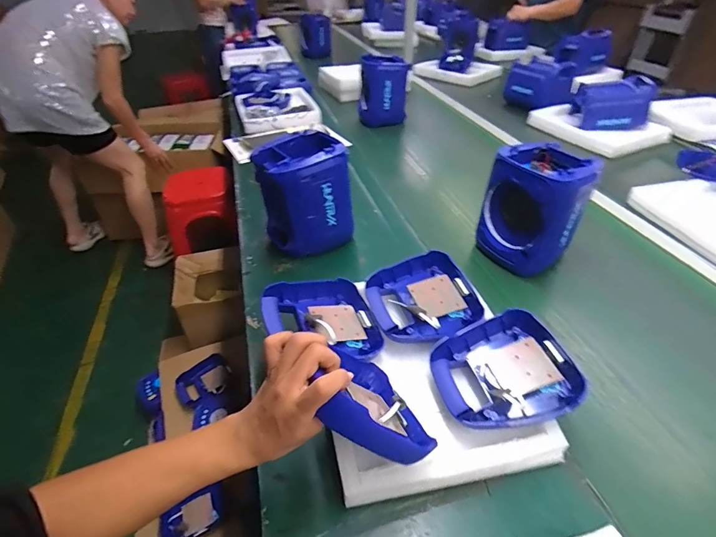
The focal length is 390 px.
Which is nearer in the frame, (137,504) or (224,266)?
(137,504)

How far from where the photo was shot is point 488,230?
0.85 meters

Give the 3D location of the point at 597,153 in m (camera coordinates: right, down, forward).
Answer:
(0.794, -0.380, 1.289)

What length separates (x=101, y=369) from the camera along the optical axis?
149.4cm

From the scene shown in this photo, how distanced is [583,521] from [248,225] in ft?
2.77

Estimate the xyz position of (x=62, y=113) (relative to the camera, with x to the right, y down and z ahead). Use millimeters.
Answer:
(-1081, -567, 1421)

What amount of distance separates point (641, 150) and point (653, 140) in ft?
0.24

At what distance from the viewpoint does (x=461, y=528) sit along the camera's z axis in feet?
1.49

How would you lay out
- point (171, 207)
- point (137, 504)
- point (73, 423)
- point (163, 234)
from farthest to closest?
point (163, 234)
point (171, 207)
point (73, 423)
point (137, 504)

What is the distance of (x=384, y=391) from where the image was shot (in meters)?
0.56

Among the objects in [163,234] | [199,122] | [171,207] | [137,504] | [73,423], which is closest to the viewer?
[137,504]

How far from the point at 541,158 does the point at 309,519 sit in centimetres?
74.0

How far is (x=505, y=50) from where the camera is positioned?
94.23 inches

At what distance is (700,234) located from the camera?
90.6cm

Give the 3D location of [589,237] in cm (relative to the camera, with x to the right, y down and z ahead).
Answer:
(55.5, -7.4, 93.3)

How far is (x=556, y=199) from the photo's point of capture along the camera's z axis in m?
0.70

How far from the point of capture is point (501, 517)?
0.46 meters

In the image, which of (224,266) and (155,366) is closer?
(155,366)

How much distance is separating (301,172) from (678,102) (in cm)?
160.3

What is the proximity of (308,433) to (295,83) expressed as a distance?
6.174ft

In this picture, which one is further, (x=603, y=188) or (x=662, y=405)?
(x=603, y=188)

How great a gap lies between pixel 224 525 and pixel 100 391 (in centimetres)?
75.0

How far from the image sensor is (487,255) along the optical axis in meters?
0.86
